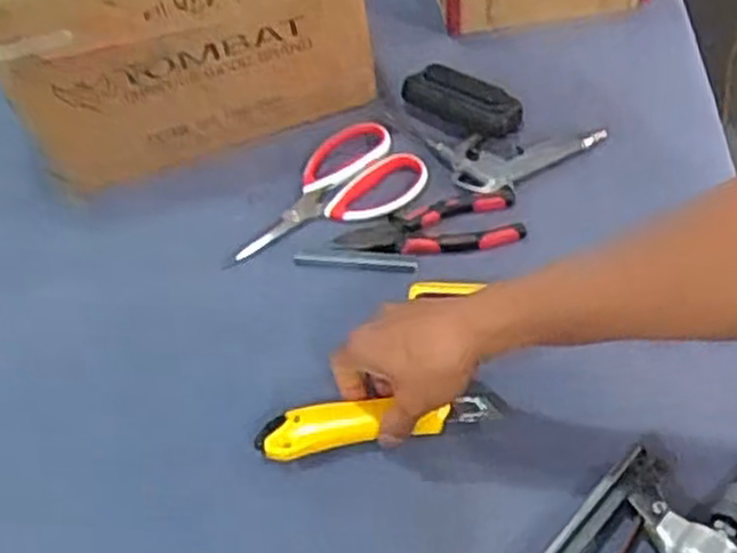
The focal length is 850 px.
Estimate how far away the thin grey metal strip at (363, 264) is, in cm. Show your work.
Edge pixels: (293, 257), (417, 266)
Real size parallel to the image plane ≈ 10.2 cm
Size in the image = sqrt((417 - 293)^2 + (266 - 257)^2) = 124 px
Distance = focal length * real size / size in the image = 850 * 10.2 / 124 = 69.9 cm
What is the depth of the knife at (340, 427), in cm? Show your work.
Edge pixels: (255, 443), (451, 407)
Real size parallel to the image plane ≈ 14.2 cm
Size in the image = sqrt((451 - 255)^2 + (443 - 407)^2) = 199 px
Distance = focal length * real size / size in the image = 850 * 14.2 / 199 = 60.7 cm
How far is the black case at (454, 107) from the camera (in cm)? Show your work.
Edge pixels: (403, 81), (519, 130)
Real size parallel to the image plane ≈ 11.2 cm
Size in the image = sqrt((519 - 403)^2 + (130 - 81)^2) = 126 px
Distance = focal length * real size / size in the image = 850 * 11.2 / 126 = 75.6 cm
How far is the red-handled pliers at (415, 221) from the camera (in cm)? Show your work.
Edge pixels: (340, 248), (509, 188)
Real size parallel to the image plane ≈ 14.8 cm
Size in the image = sqrt((509 - 340)^2 + (248 - 188)^2) = 179 px
Distance = focal length * real size / size in the image = 850 * 14.8 / 179 = 70.3 cm
